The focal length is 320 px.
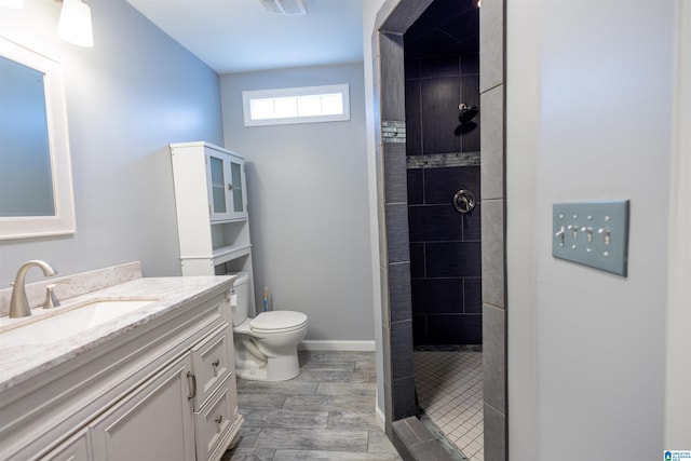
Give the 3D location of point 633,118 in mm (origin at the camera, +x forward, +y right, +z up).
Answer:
(464, 423, 165)

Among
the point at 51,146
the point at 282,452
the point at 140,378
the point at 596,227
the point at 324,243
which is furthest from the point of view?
the point at 324,243

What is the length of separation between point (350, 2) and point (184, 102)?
51.8 inches

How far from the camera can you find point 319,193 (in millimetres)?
2766

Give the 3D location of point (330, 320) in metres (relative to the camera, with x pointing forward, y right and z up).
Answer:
(2.86, -0.13, -0.81)

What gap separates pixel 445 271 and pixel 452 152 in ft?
3.17

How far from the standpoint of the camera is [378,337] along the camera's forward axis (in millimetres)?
1808

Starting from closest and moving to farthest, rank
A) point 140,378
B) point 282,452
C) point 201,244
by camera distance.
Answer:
1. point 140,378
2. point 282,452
3. point 201,244

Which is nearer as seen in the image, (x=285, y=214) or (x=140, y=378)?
(x=140, y=378)

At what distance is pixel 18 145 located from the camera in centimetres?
121

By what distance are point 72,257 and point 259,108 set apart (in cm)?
187

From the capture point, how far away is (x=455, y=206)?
2543 millimetres

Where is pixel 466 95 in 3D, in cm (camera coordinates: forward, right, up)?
(248, 95, 106)

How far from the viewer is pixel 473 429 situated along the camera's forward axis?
1.65m

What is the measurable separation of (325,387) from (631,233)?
2197mm

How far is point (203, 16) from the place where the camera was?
1.96m

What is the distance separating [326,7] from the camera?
1.91m

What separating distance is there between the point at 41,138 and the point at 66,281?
60cm

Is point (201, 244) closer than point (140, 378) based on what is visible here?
No

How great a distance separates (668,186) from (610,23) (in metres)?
0.28

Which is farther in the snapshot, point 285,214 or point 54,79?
point 285,214

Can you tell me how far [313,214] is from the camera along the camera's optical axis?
279cm

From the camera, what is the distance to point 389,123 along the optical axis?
1.56m
